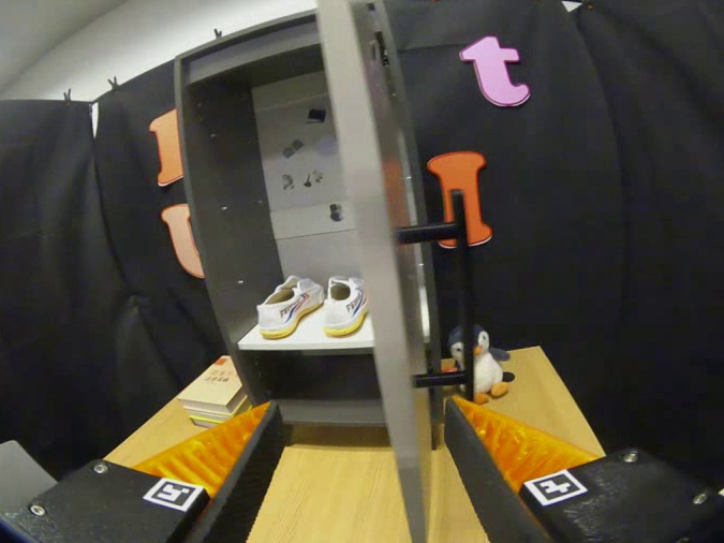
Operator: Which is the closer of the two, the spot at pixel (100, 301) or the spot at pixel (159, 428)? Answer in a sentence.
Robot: Of the spot at pixel (100, 301) and the spot at pixel (159, 428), nearest the camera position is the spot at pixel (159, 428).
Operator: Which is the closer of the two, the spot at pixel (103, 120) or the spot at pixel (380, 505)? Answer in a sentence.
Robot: Of the spot at pixel (103, 120) and the spot at pixel (380, 505), nearest the camera position is the spot at pixel (380, 505).
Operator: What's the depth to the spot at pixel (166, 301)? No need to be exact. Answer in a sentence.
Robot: The estimated depth of the spot at pixel (166, 301) from the camera is 43 inches.
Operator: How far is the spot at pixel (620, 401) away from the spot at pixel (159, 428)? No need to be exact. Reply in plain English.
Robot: Straight-line distance, the spot at pixel (620, 401) to the spot at pixel (159, 428): 59 inches.
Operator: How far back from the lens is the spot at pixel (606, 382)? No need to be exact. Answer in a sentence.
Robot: From the lens, the spot at pixel (606, 382) is about 38 inches away.
